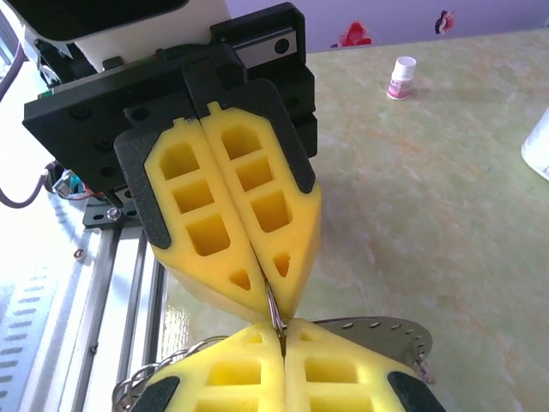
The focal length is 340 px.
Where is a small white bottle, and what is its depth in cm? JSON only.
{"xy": [405, 66], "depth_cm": 43.0}
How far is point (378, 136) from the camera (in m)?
0.42
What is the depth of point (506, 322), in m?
0.27
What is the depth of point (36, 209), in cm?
37.1
